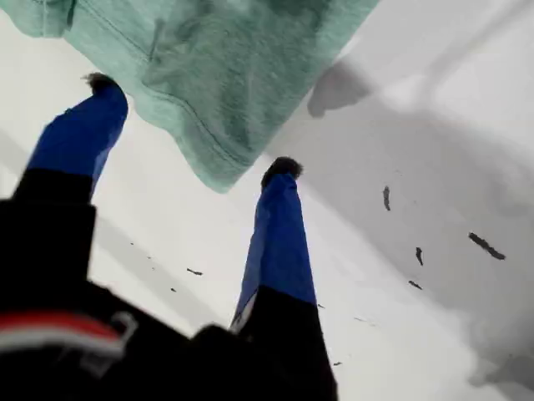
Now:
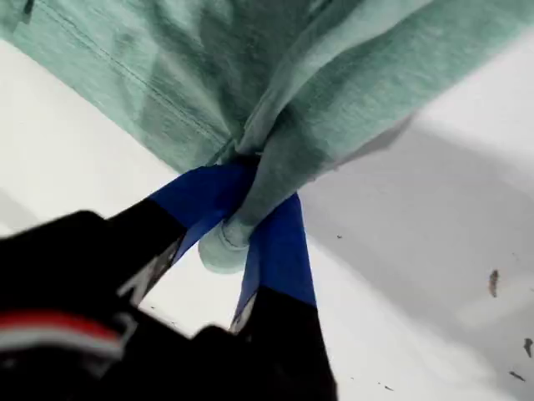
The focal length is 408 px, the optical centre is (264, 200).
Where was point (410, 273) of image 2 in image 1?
[339, 193]
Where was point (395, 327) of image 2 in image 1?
[333, 249]
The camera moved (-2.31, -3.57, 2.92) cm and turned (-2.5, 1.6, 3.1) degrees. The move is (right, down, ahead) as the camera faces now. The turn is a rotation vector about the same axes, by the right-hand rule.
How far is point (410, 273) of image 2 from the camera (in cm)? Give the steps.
In image 1: (339, 193)
Lens distortion: small
With the camera's turn undone = (339, 193) rotated by (2.5, -1.6, -3.1) degrees = (326, 172)
Shift in y = 172 − 273 = -101 px
Pixels from centre = 172 − 200 = -28 px
Depth = (focal length × move down − pixels from centre × move ahead) / shift = (408 × (-3.57) − (-28) × 2.92) / (-101) = (-1456.56 − (-81.76)) / (-101) = -1374.8 / (-101) = 13.6 cm
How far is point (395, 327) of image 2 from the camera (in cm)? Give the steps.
In image 1: (333, 249)
Lens distortion: small
With the camera's turn undone = (333, 249) rotated by (2.5, -1.6, -3.1) degrees = (323, 227)
Shift in y = 227 − 327 = -100 px
Pixels from centre = 227 − 200 = 27 px
Depth = (focal length × move down − pixels from centre × move ahead) / shift = (408 × (-3.57) − 27 × 2.92) / (-100) = (-1456.56 − 78.84) / (-100) = -1535.4 / (-100) = 15.4 cm
